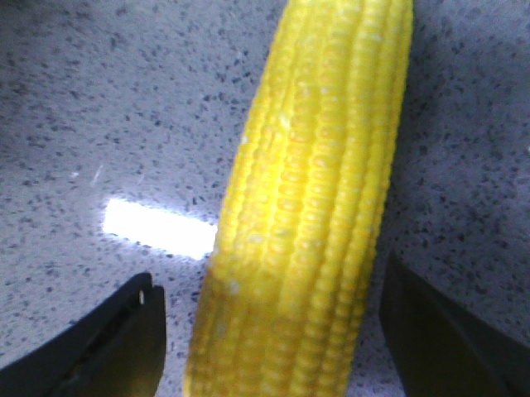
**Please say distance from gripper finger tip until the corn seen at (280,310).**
0.003 meters.

